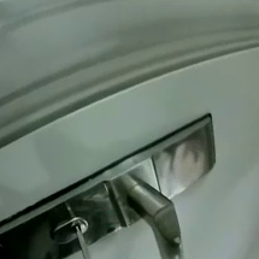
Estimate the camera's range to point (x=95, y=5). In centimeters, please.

The depth is 16.0 cm.

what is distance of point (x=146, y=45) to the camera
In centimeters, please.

It's about 19.0 cm away.

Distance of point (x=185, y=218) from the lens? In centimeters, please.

Roughly 23.5 cm from the viewpoint.

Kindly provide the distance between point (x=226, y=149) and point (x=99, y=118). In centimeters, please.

About 19.5 cm, straight-line.

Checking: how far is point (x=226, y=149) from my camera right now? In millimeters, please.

It's roughly 256 mm from the lens.

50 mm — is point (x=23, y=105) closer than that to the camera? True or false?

false

